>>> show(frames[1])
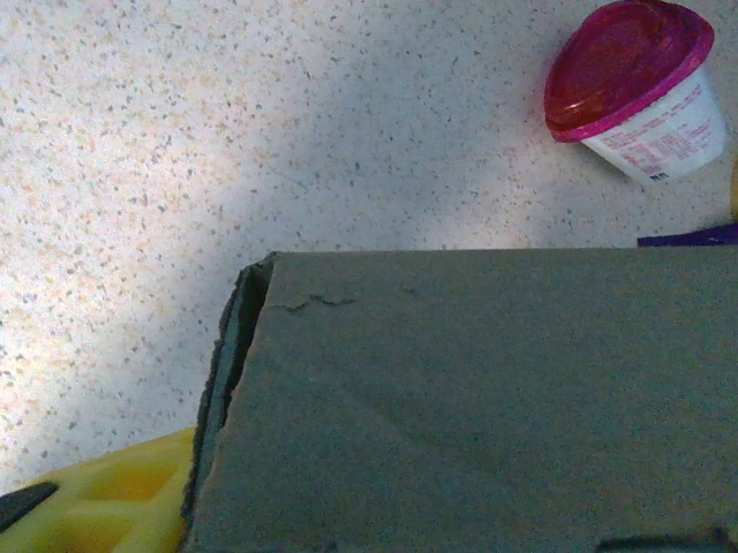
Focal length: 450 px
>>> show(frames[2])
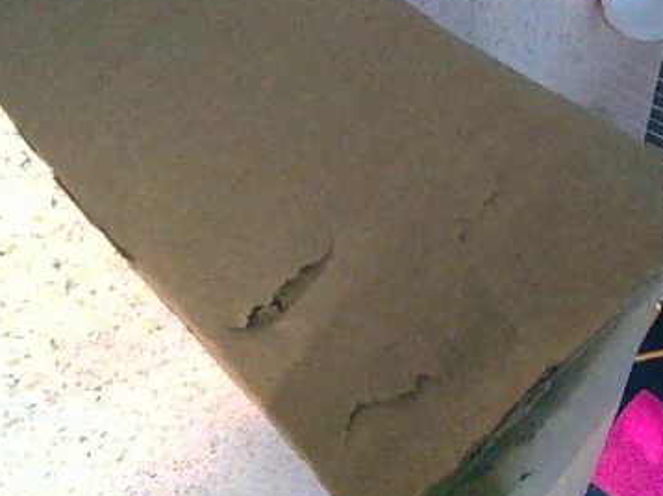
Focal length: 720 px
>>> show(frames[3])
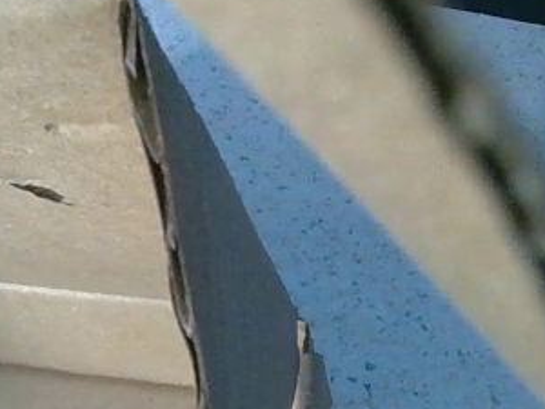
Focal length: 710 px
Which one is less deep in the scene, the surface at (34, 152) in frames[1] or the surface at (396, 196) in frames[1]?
the surface at (34, 152) in frames[1]
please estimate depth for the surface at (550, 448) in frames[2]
3.4 in
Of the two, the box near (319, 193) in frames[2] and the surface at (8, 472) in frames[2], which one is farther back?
the surface at (8, 472) in frames[2]
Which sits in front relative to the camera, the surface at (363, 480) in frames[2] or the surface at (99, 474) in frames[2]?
the surface at (363, 480) in frames[2]
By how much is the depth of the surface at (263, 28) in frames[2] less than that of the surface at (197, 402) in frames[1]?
5.9 in
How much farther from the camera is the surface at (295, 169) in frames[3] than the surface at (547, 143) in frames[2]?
10.9 in
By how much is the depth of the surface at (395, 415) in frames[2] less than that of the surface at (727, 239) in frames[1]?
11.6 in
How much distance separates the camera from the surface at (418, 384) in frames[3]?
11.0 in
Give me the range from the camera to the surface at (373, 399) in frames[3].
10.9 in
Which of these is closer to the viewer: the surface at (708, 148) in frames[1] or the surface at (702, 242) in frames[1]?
the surface at (708, 148) in frames[1]
